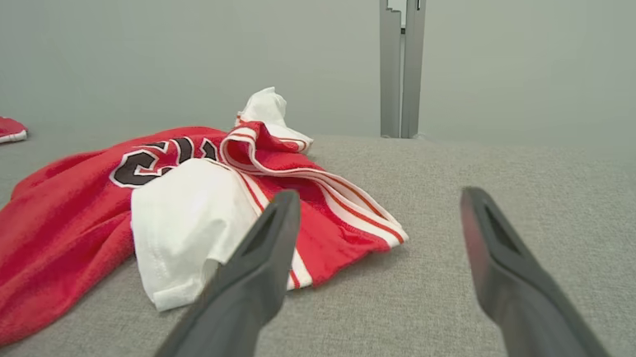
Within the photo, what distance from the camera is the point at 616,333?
218mm

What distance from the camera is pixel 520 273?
2.93 inches

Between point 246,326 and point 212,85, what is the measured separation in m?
0.809

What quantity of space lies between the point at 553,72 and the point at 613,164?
323mm

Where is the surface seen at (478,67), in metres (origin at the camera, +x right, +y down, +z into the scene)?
(0.280, -0.196, 0.681)

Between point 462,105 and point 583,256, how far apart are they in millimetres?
496

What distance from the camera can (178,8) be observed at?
770 mm

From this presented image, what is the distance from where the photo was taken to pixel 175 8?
2.534ft

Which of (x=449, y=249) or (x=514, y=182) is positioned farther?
(x=514, y=182)

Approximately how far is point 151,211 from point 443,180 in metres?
0.245

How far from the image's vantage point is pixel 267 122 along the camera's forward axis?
1.383 feet

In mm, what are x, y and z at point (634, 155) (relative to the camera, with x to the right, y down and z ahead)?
(351, -26, 410)

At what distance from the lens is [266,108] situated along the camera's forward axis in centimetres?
43.9

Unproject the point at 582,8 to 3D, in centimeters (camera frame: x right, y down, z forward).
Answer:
(41.8, -27.1, 59.0)

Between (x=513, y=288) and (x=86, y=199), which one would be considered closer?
(x=513, y=288)

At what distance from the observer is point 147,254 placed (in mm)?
269

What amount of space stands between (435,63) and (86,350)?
2.110ft

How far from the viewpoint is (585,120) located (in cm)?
67.0

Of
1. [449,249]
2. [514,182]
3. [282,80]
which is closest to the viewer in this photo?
[449,249]

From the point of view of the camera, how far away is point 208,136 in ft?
1.276

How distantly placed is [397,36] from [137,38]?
0.505 meters

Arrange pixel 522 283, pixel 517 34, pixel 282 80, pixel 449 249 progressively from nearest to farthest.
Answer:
pixel 522 283 < pixel 449 249 < pixel 517 34 < pixel 282 80

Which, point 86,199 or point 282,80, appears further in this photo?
point 282,80
